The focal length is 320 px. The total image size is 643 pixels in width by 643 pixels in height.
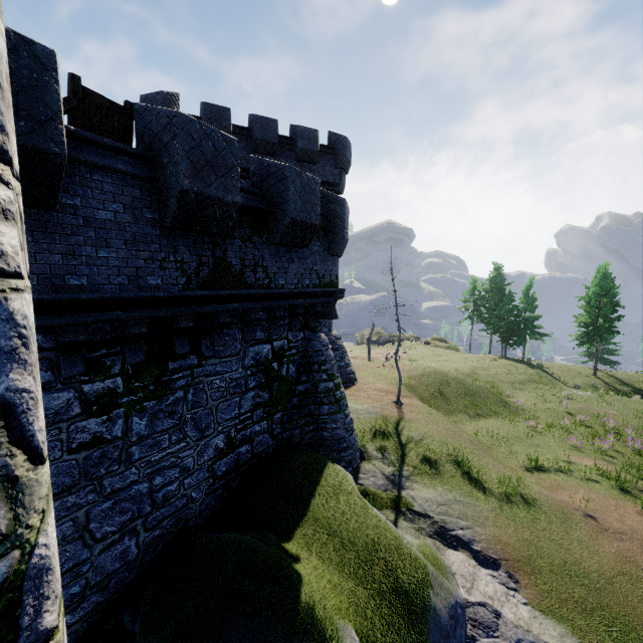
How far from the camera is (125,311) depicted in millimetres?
5719

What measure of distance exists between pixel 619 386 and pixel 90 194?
49.2 metres

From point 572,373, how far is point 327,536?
45246mm

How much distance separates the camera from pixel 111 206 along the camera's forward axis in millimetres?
5305

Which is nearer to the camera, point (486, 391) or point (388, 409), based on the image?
point (388, 409)

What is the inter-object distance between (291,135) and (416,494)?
19.4m

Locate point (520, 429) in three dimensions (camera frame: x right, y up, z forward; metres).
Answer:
(11.46, -6.20, 18.47)

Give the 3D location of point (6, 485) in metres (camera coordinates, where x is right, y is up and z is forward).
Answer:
(-0.92, -0.48, 0.94)

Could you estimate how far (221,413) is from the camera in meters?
8.23

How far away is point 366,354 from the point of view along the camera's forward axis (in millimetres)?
48625

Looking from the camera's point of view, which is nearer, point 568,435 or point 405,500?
point 405,500

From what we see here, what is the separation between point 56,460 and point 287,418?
20.2 feet

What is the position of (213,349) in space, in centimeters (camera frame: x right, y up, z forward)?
(-265, -68, 788)

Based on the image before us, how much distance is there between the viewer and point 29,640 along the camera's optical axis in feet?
3.34

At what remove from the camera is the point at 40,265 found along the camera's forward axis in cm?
461

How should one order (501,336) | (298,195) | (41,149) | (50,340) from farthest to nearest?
1. (501,336)
2. (298,195)
3. (50,340)
4. (41,149)

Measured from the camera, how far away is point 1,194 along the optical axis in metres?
0.91

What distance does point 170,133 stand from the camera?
5.55m

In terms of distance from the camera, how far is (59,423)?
536 centimetres

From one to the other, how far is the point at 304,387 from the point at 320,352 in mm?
1324

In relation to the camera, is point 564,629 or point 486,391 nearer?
point 564,629

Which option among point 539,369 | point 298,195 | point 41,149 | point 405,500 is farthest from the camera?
point 539,369

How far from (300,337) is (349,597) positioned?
6.79 m
